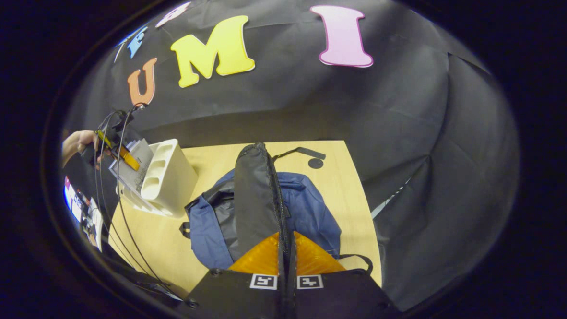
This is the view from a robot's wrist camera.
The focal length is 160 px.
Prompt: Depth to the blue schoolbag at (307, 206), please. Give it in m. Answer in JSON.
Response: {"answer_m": 0.372}

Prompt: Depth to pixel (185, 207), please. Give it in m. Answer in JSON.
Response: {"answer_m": 0.395}

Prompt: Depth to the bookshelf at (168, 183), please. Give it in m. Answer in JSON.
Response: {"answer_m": 0.374}

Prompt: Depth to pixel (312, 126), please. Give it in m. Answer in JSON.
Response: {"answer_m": 0.595}

